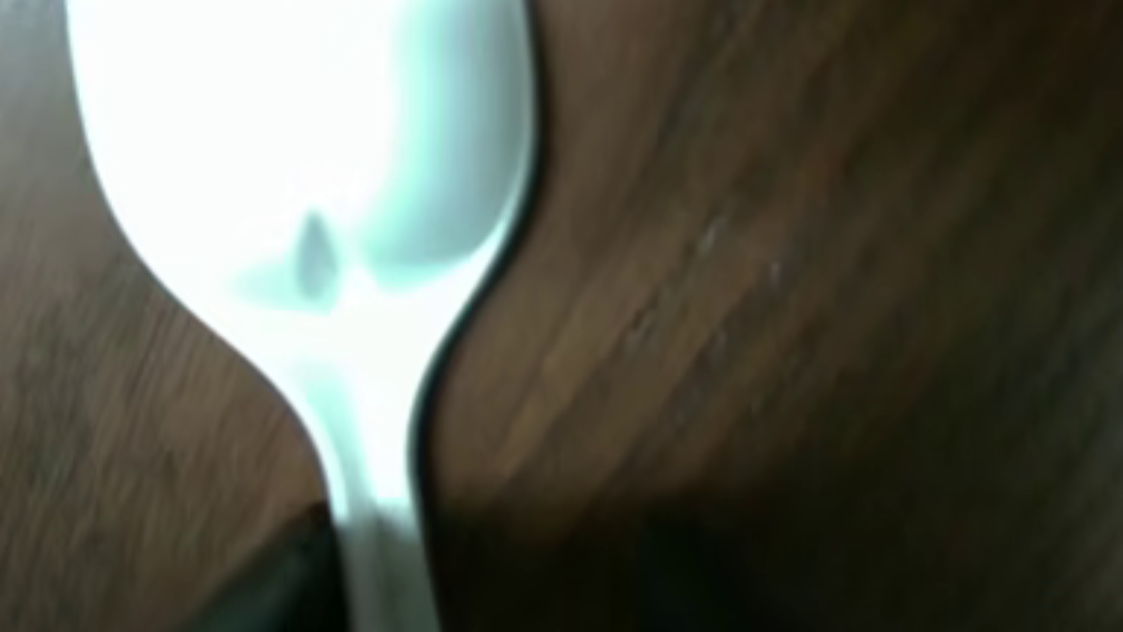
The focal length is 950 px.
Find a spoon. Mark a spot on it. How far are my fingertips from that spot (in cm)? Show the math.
Where the fingertips would meet: at (468, 567), depth ≈ 9.5 cm
Spoon: at (299, 21), depth ≈ 7.7 cm
Forward = object depth - fingertip depth = 7.7 - 9.5 = -1.8 cm
Right of the fingertips ≈ -1.3 cm
Down from the fingertips ≈ -5.1 cm
Distance = √(forward² + right² + down²) = √((-1.8)² + (-1.3)² + (-5.1)²) = 5.6 cm
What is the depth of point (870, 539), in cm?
10.0
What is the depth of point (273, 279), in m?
0.082
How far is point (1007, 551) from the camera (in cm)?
10.2
